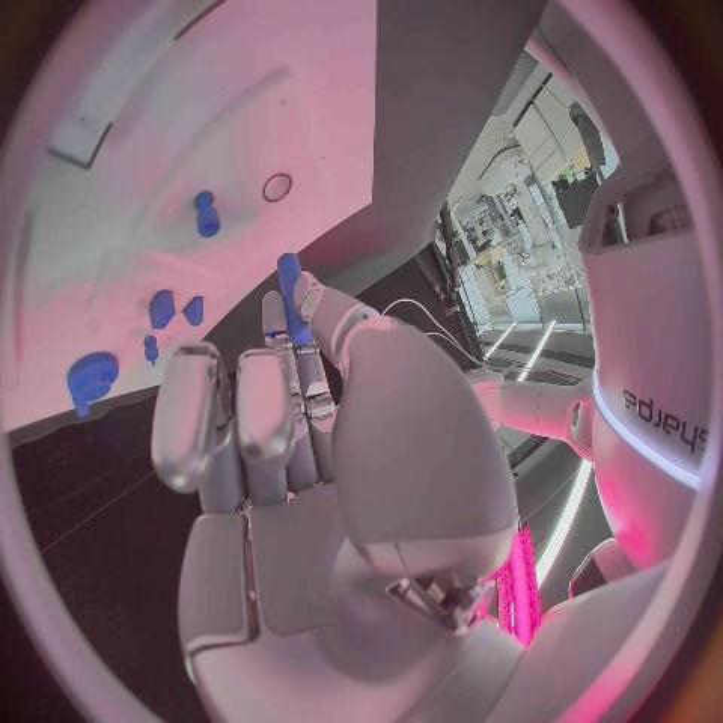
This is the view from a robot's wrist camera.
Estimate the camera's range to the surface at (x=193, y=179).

0.075 metres.

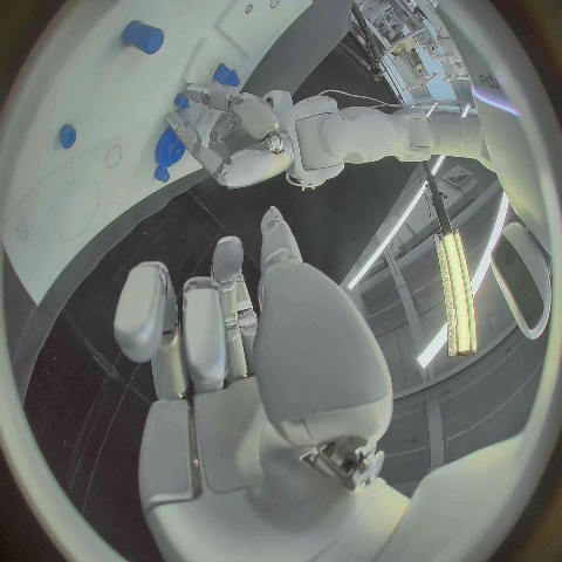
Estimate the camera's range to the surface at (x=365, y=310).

2.575 metres.

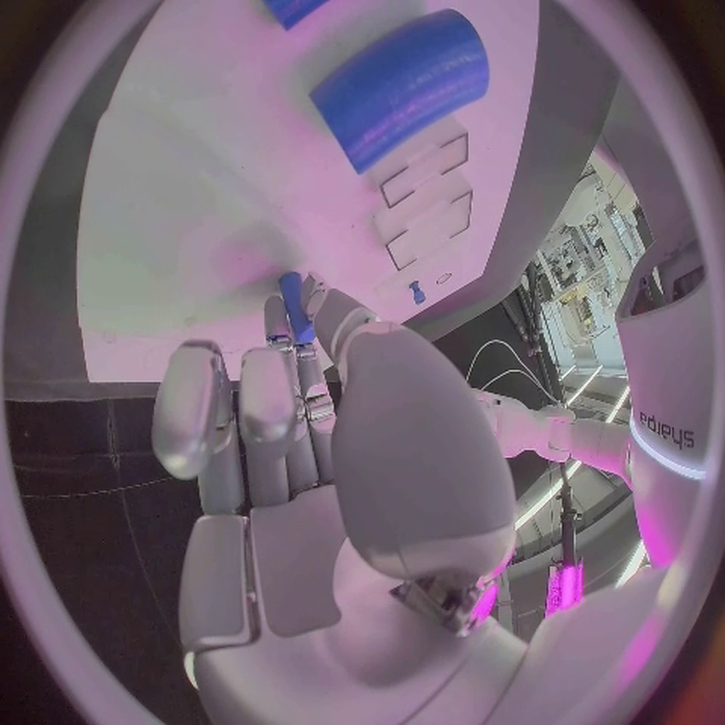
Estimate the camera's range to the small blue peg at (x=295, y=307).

0.129 metres.

